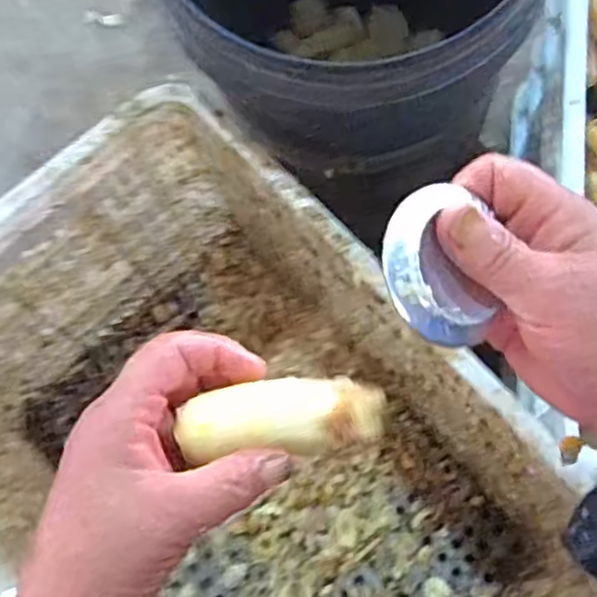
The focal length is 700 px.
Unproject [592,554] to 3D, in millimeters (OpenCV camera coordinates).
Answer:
(114, 99, 254)

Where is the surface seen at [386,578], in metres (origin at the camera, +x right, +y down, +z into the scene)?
(0.094, 0.292, 0.698)

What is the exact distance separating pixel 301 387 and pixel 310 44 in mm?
582

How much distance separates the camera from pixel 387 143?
64.2 centimetres

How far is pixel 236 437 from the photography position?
0.287 m

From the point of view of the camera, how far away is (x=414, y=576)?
2.285ft

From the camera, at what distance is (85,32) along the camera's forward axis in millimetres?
967

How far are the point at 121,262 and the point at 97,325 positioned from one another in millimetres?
103

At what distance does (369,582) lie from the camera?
0.698m

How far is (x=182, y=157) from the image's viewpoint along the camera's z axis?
2.181 ft

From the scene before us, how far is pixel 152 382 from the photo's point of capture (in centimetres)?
29.1

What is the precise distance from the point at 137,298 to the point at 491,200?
1.862 ft

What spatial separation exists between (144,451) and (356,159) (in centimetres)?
42.5

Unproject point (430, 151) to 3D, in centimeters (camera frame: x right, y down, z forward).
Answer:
(12.3, -13.0, 64.1)

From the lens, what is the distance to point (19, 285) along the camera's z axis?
637mm

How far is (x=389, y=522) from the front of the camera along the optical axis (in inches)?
28.43
